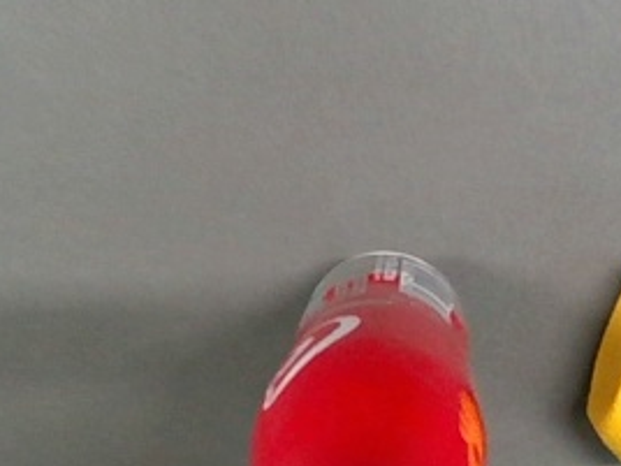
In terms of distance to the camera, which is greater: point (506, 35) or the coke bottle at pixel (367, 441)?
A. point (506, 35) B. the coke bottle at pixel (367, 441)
A. point (506, 35)
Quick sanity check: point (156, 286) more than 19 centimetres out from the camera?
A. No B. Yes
B. Yes
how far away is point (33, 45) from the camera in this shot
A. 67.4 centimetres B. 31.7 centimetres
B. 31.7 centimetres
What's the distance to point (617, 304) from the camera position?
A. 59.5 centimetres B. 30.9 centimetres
B. 30.9 centimetres
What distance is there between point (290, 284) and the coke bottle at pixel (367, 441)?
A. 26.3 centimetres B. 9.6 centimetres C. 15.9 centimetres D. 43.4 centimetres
C. 15.9 centimetres
